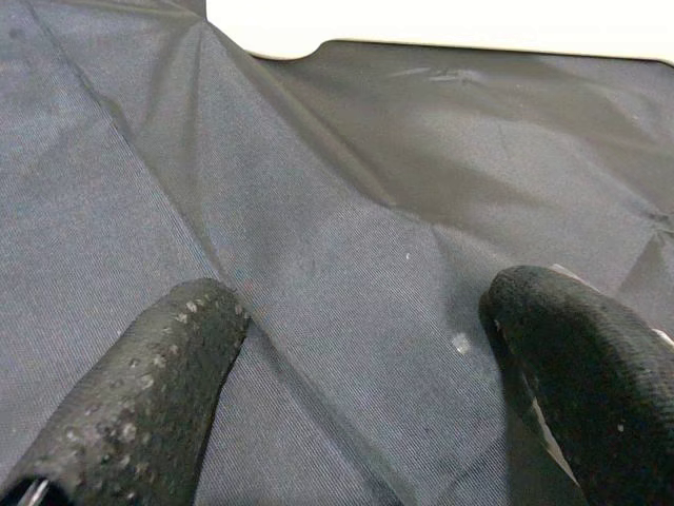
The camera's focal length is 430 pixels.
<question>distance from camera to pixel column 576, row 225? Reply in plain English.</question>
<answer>Looking through the camera, pixel column 576, row 225 is about 14.9 cm away.</answer>
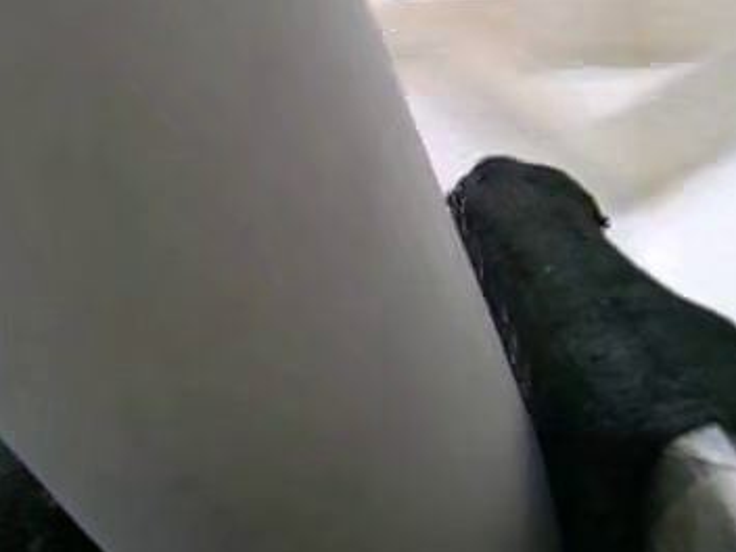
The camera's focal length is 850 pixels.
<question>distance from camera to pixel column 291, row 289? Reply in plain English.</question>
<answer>Looking through the camera, pixel column 291, row 289 is about 6.0 cm away.</answer>
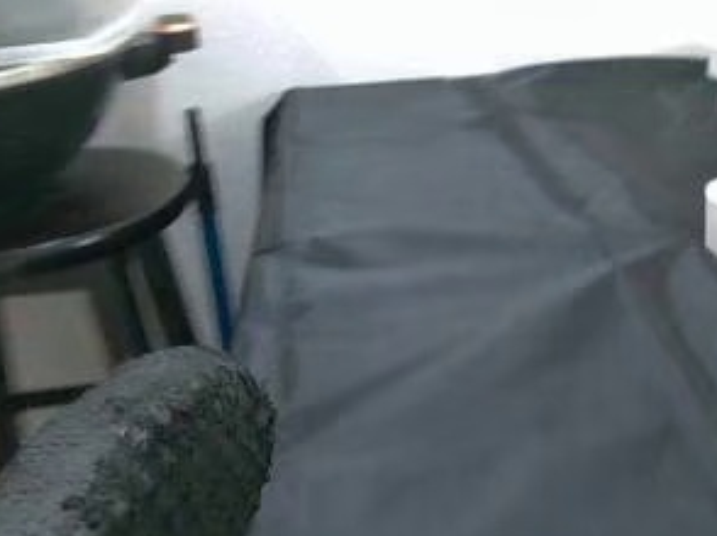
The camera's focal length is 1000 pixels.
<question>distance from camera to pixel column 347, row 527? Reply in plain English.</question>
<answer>Looking through the camera, pixel column 347, row 527 is about 36.8 cm away.</answer>
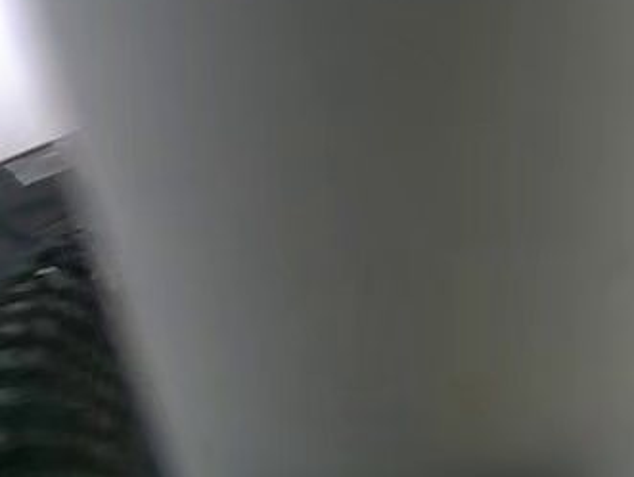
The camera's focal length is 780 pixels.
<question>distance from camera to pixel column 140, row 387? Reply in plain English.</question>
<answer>Looking through the camera, pixel column 140, row 387 is about 8.0 cm away.</answer>
